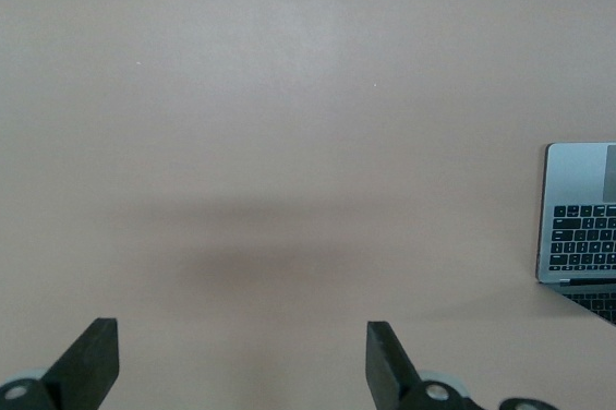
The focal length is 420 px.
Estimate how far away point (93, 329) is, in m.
0.136
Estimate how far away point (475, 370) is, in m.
0.653
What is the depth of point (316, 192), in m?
0.612
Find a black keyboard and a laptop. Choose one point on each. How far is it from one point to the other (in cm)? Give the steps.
Black keyboard: pixel (583, 232), depth ≈ 61.8 cm
Laptop: pixel (576, 262), depth ≈ 62.5 cm
Offset in the image plane ≈ 4.5 cm
Depth offset = 62.5 - 61.8 = 0.7 cm
Distance = √(offset in the image plane² + depth offset²) = √(4.5² + 0.7²) = 4.6 cm
